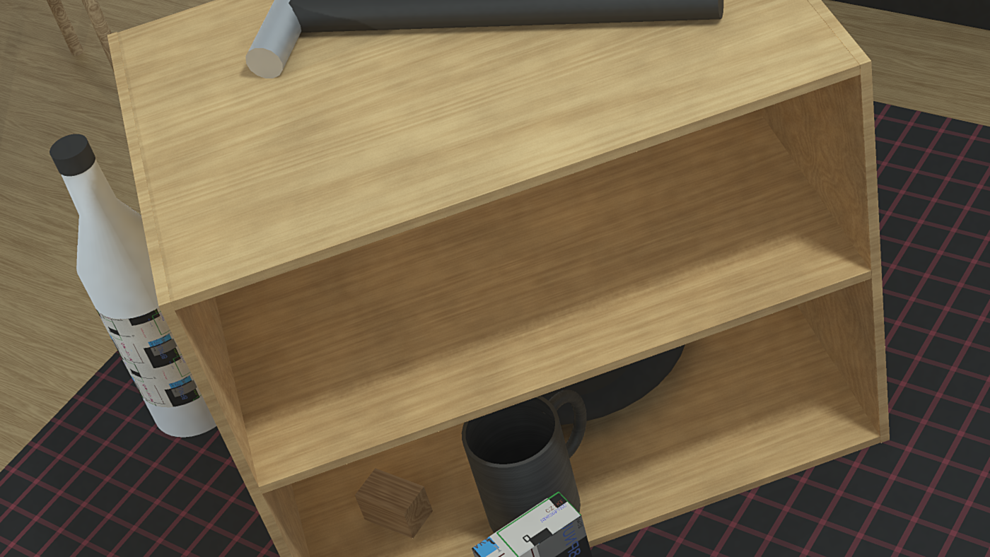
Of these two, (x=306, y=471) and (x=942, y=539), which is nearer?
(x=306, y=471)

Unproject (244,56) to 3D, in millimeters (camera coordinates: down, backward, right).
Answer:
(-157, -1160, -178)

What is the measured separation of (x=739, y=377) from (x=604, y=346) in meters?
0.234

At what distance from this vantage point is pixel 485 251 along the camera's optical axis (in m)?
1.235

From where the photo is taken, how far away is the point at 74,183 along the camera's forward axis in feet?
4.107

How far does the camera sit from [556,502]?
118.1 cm

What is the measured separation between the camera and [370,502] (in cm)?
128.0

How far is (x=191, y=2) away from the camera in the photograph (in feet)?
12.234

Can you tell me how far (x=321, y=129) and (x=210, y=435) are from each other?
1.419 ft

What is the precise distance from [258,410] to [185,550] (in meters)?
0.228

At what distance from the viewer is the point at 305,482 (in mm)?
1349

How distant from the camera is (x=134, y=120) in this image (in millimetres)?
1131

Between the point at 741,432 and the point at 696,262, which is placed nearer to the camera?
the point at 696,262

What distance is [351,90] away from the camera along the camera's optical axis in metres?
1.106

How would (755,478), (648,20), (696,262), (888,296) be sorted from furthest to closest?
1. (888,296)
2. (755,478)
3. (696,262)
4. (648,20)

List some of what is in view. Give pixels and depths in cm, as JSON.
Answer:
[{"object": "mug", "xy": [520, 443], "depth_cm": 127.9}]

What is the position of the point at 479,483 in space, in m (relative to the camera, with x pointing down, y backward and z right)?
(0.154, -1.226, -0.012)

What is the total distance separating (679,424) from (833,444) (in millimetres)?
123
